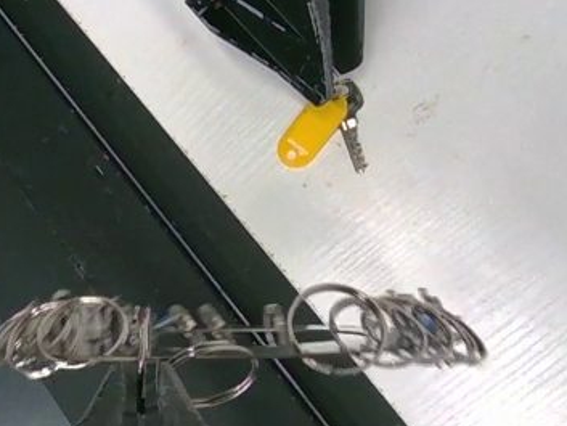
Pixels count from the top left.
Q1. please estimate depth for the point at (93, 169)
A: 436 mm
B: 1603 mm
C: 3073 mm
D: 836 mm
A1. A

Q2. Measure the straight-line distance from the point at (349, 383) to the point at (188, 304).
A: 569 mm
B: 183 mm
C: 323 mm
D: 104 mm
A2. D

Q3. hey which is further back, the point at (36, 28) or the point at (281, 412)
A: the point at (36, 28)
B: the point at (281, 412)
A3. A

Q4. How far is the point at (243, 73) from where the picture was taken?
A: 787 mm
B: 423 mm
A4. B

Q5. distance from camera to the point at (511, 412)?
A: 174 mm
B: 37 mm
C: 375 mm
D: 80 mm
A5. C

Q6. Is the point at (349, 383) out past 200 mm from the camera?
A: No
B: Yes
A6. B

